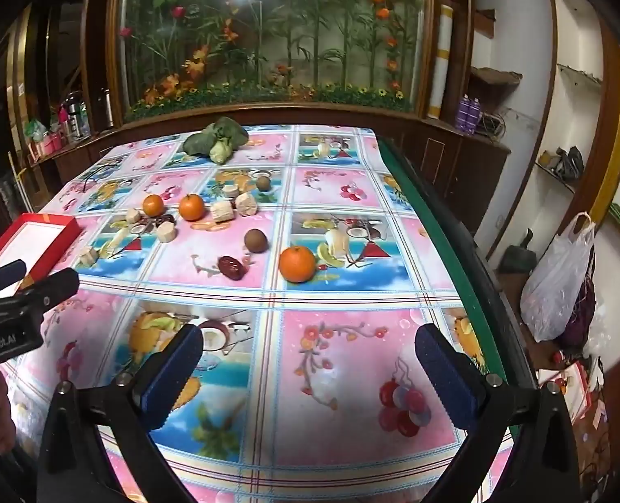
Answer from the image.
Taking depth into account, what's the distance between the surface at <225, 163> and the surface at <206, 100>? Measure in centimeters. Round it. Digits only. 108
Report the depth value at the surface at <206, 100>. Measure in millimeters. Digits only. 1137
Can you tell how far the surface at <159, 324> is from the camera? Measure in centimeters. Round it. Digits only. 18
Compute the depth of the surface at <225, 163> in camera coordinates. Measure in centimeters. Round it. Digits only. 42
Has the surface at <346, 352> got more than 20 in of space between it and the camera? nope
